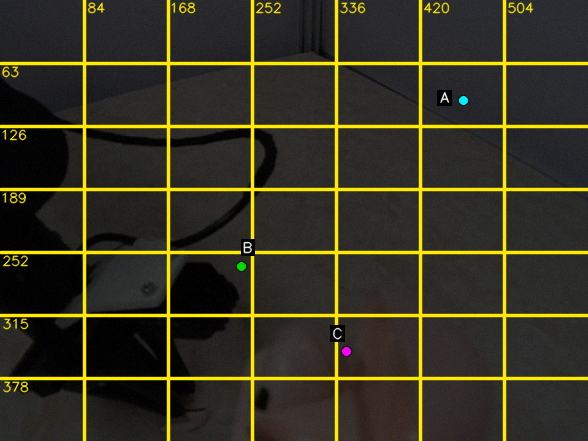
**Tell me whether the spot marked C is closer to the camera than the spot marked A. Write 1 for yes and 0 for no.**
1

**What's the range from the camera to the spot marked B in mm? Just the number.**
425

